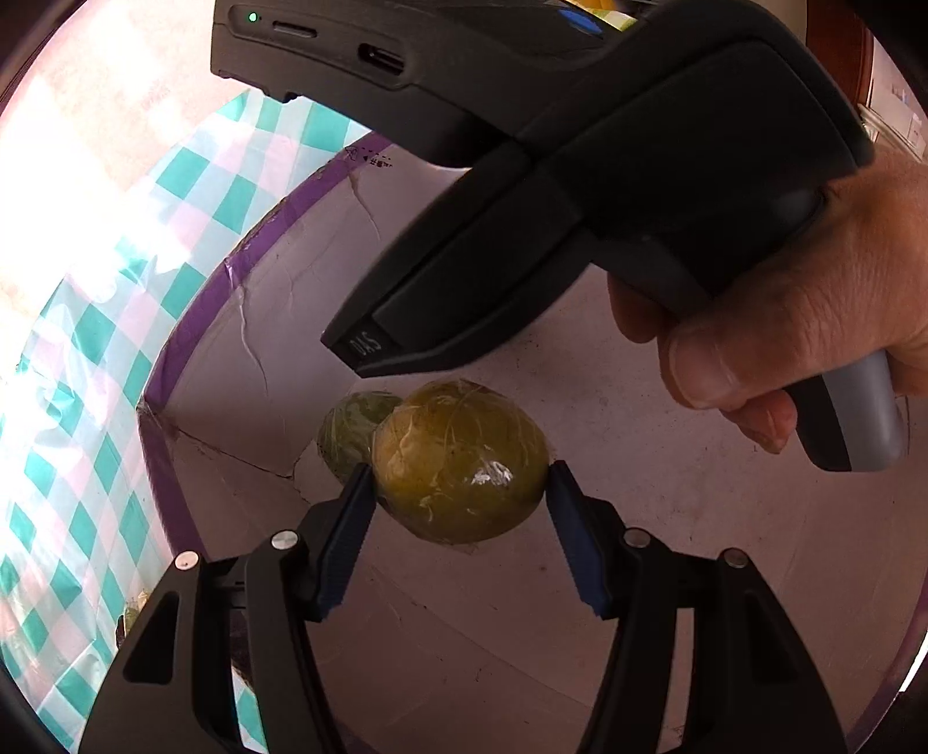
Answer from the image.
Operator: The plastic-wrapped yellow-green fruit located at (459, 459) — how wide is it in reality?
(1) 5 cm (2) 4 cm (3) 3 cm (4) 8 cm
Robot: 1
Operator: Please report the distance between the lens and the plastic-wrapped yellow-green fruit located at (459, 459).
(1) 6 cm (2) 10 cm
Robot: 2
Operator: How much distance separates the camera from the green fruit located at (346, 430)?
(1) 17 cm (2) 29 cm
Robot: 1
